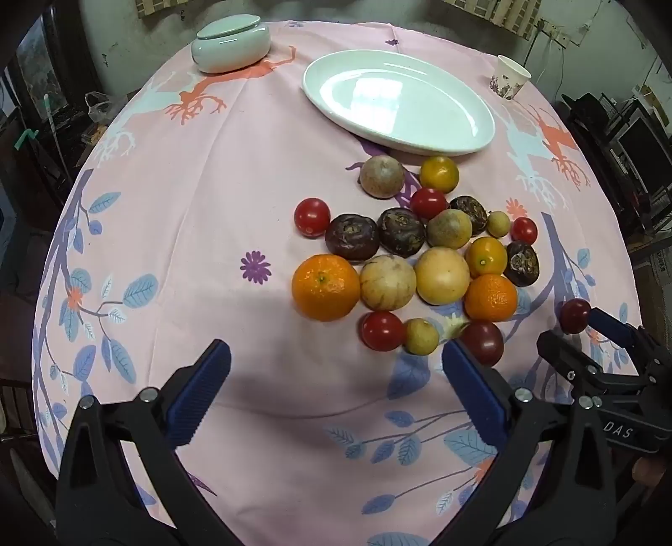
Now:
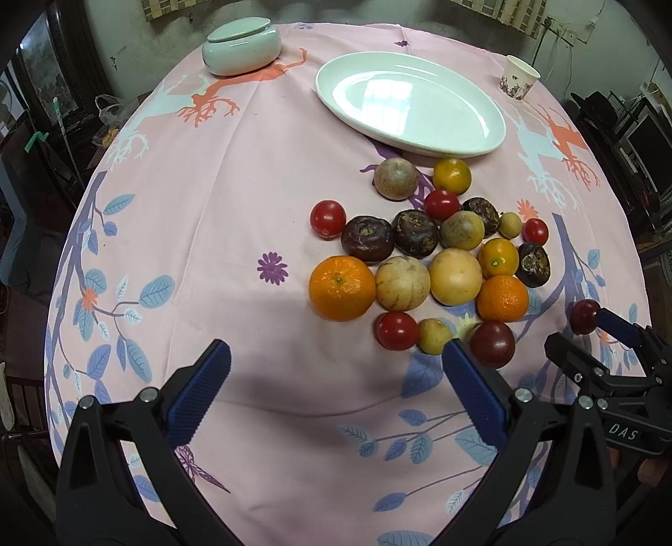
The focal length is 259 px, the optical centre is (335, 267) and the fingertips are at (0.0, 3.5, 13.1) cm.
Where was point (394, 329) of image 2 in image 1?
[379, 329]
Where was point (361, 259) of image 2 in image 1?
[346, 258]
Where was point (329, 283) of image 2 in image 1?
[312, 283]
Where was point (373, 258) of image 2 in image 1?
[357, 257]
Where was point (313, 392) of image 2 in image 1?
[298, 393]
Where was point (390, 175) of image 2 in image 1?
[376, 173]
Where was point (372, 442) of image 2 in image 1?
[358, 444]
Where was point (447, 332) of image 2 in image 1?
[433, 332]
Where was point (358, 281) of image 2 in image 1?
[342, 280]
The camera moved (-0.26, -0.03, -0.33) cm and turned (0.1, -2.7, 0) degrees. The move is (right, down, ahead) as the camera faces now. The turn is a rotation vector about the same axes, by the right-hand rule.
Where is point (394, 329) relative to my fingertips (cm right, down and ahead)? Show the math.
Match in image 1: (379, 329)
Lens distortion: small
Without the rotation = (379, 329) rotated by (-0.1, 2.7, 0) degrees = (392, 330)
Shift in x = 392 - 394 = -2 px, too small to triangulate
Depth ≈ 17.0 cm
Right of the camera ≈ 4.0 cm
Down from the camera ≈ 4.2 cm
From the fingertips = (right, down, depth) - fingertips = (4.0, 4.2, 17.0) - (0.0, 3.5, 13.1) = (4.0, 0.7, 3.9) cm
Would the fingertips close on that exact spot? no
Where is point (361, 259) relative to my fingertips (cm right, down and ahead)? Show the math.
Match in image 1: (346, 258)
Lens distortion: small
Without the rotation = (346, 258) rotated by (-0.1, 2.7, 0) degrees = (358, 258)
Shift in x = 358 - 361 = -3 px, too small to triangulate
Depth ≈ 19.4 cm
Right of the camera = (x - centre x) * depth / focal length = (361 - 335) * 19.4 / 259 = 1.9 cm
Down from the camera = (y - centre y) * depth / focal length = (259 - 267) * 19.4 / 259 = -0.6 cm
From the fingertips = (right, down, depth) - fingertips = (1.9, -0.6, 19.4) - (0.0, 3.5, 13.1) = (1.9, -4.1, 6.3) cm
Would the fingertips close on that exact spot? no
